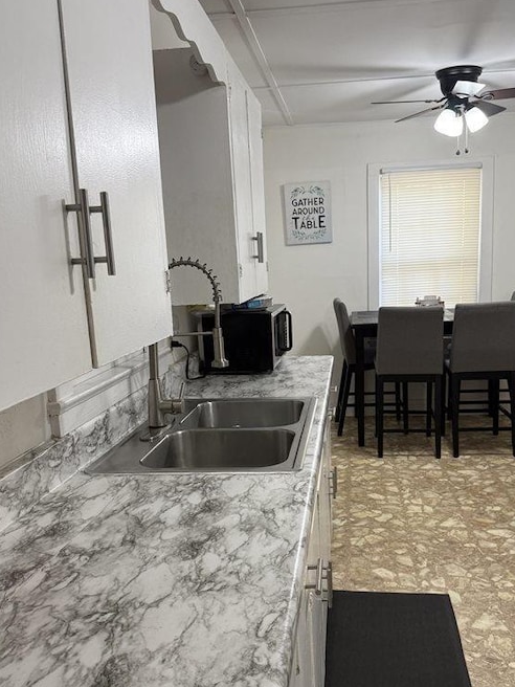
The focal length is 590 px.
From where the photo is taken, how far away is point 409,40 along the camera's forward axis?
3026 millimetres

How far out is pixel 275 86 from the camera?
3773 millimetres

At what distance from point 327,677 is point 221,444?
2.98ft

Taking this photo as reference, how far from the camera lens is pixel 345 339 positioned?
4.52 meters

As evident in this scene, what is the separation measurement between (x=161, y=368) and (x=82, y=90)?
1403 mm

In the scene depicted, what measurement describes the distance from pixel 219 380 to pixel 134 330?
1.40 meters

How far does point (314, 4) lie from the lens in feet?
8.55

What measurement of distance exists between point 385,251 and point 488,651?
3.58 metres

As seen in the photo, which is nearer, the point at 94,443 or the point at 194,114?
the point at 94,443

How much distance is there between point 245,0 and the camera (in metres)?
2.54

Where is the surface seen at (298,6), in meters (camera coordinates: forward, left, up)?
(2.62, -0.18, 1.44)

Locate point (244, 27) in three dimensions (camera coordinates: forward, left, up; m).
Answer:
(2.82, 0.06, 1.45)

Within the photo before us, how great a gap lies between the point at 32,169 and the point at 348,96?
3.73 metres

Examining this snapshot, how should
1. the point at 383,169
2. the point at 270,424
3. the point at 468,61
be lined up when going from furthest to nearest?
the point at 383,169 → the point at 468,61 → the point at 270,424

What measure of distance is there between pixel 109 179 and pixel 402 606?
6.76ft

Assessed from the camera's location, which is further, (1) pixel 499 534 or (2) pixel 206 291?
(1) pixel 499 534

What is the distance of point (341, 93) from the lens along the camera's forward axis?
400 centimetres

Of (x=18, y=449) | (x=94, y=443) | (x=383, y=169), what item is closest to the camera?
(x=18, y=449)

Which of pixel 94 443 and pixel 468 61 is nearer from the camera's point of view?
pixel 94 443

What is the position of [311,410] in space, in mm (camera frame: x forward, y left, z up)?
(1973, -181, -224)

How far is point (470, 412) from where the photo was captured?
4654 millimetres

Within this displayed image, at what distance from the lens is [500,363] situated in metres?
3.95

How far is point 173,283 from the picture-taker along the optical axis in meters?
2.18
